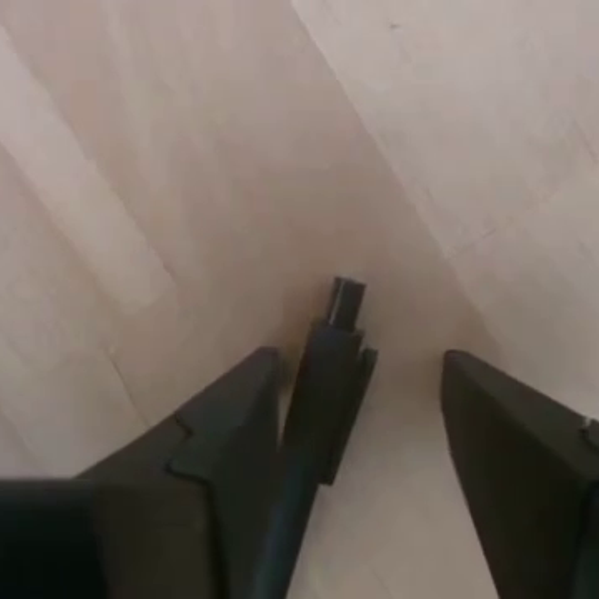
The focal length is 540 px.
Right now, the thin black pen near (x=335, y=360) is 14mm from the gripper tips.
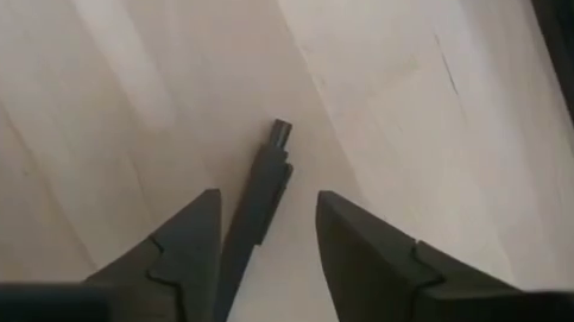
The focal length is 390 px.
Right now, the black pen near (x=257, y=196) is 23mm from the gripper tips.
